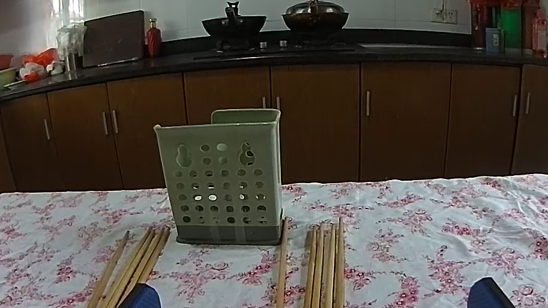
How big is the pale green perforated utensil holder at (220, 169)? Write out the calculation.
True size ≈ 15.6 cm
Edges: (217, 110), (218, 243)
Size in pixels = √((218 - 217)² + (243 - 110)²) = 133 px
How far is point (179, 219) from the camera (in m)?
0.414
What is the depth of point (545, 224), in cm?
44.0
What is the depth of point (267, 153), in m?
0.379
